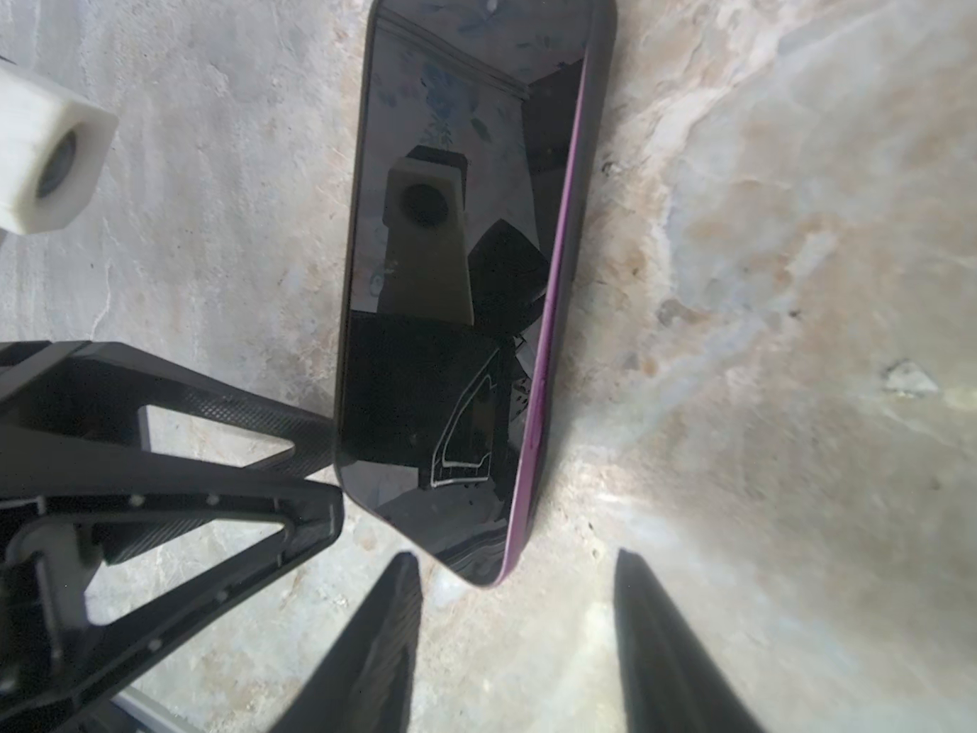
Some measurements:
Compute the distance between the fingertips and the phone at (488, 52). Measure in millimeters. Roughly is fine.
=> 113 mm.
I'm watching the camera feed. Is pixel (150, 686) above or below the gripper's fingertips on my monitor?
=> Below.
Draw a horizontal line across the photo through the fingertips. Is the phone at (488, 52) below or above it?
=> Above.
